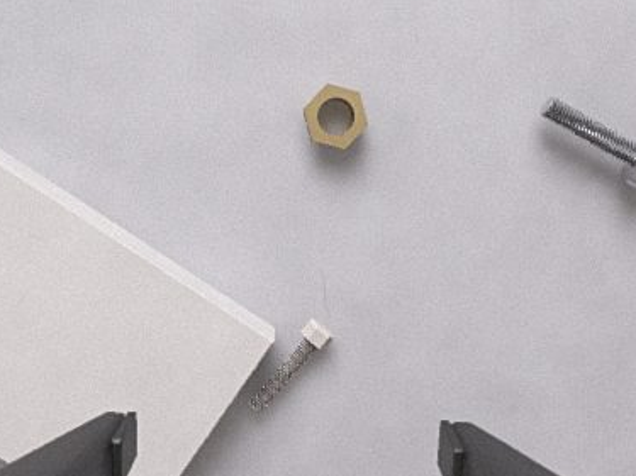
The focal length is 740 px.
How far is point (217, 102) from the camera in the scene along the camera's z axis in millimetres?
338

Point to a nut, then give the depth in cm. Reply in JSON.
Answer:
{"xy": [353, 105], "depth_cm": 32.8}

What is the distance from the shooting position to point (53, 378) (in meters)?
0.323

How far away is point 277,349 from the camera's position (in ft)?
1.161

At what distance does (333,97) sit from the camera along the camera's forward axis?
0.327 m

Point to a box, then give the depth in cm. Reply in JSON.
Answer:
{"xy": [53, 329], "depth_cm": 32.0}

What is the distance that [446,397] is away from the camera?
0.362m

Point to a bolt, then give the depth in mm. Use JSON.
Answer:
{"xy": [292, 363], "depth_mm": 345}

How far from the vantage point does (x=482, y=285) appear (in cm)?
35.6

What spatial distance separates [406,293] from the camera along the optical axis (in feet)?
1.162

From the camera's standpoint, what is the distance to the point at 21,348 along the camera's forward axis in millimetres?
320
